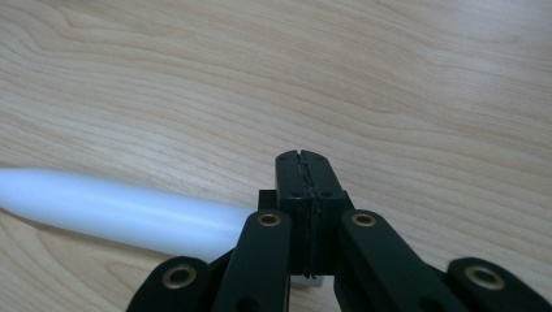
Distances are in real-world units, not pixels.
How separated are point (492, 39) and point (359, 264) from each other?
204 mm

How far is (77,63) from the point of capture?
17.7 centimetres

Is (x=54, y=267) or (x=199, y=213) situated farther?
(x=54, y=267)

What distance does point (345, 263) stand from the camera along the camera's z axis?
0.073 m

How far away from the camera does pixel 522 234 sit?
0.420ft

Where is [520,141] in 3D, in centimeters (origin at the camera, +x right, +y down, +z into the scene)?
(13.2, -0.9, 15.1)

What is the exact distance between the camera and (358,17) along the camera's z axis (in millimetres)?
196

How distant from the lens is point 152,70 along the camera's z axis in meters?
0.174

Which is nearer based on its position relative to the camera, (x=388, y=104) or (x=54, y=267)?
(x=54, y=267)

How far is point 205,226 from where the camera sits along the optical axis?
0.095m

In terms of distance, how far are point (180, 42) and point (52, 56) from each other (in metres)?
0.081

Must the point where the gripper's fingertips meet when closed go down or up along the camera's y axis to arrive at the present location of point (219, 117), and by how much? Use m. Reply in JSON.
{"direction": "up", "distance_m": 0.030}

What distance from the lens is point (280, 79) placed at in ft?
0.557

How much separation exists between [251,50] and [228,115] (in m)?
0.052

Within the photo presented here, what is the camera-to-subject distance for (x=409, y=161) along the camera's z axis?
0.145 meters

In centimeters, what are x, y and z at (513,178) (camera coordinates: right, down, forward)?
(12.0, 1.1, 14.1)

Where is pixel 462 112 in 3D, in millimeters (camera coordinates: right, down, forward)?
(107, -25, 159)

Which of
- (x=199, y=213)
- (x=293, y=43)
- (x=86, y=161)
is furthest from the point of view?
(x=293, y=43)

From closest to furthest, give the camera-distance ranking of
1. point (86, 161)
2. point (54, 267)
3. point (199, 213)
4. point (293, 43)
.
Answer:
point (199, 213) < point (54, 267) < point (86, 161) < point (293, 43)

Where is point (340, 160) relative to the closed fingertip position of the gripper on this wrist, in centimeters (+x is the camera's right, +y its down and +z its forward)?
(2.5, -0.6, 3.3)

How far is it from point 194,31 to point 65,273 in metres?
0.155

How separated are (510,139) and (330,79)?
4.05 inches

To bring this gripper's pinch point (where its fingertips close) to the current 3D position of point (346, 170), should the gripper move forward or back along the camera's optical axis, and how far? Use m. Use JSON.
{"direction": "forward", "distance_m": 0.030}

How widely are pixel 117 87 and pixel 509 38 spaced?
25.3 cm

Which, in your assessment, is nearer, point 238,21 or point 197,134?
point 197,134

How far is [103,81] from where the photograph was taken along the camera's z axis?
0.558 feet

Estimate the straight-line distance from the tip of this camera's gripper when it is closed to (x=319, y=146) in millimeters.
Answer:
42
